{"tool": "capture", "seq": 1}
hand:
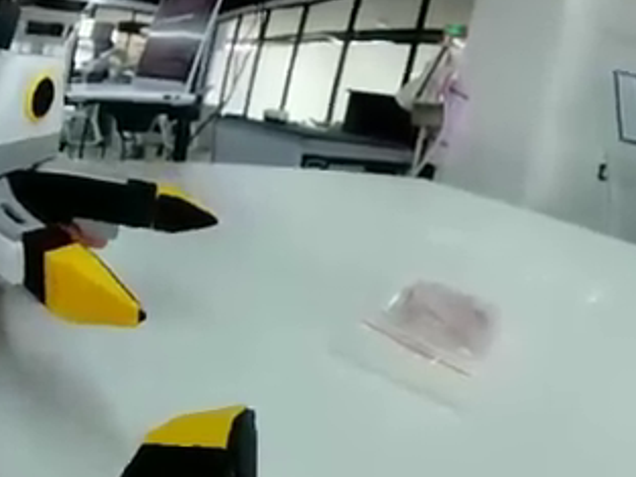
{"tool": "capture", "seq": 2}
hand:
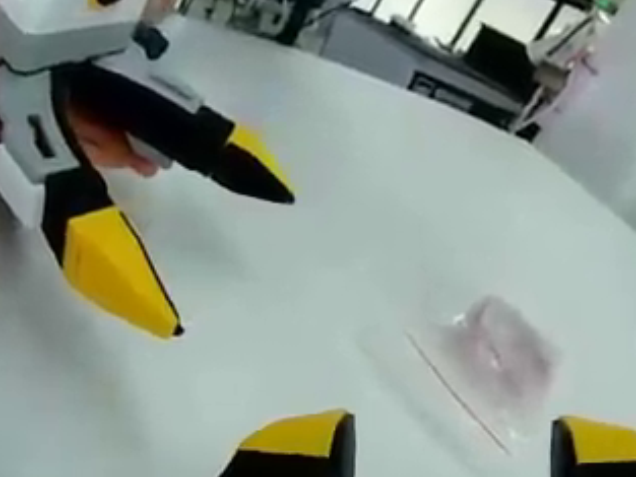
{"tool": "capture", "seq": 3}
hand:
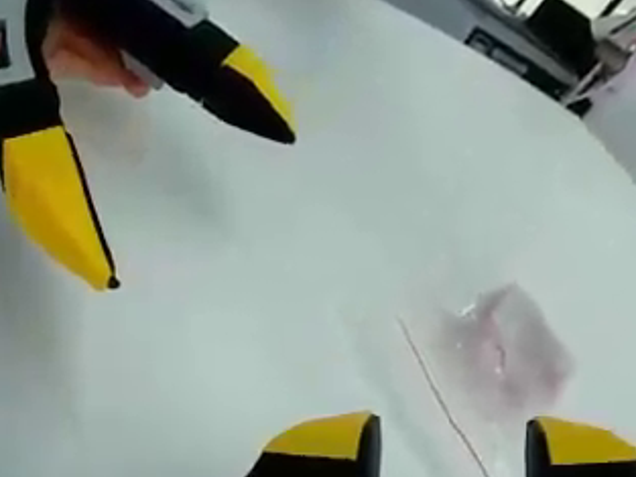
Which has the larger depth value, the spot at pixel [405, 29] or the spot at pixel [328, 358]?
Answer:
spot at pixel [405, 29]
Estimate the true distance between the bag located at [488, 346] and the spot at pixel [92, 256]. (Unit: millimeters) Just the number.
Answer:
195
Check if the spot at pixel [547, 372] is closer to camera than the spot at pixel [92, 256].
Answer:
no
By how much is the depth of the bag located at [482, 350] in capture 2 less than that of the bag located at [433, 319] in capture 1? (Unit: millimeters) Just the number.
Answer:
49
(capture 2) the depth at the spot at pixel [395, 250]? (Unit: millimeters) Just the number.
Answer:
345
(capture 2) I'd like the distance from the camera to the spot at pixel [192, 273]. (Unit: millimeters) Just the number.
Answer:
239
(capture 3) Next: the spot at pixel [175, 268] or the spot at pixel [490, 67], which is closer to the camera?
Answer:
spot at pixel [175, 268]
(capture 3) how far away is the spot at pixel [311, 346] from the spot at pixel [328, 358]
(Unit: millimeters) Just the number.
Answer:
9
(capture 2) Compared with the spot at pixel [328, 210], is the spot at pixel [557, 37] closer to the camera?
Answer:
no
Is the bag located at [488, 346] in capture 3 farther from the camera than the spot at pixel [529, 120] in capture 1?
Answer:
no
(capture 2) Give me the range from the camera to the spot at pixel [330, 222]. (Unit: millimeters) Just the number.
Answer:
340
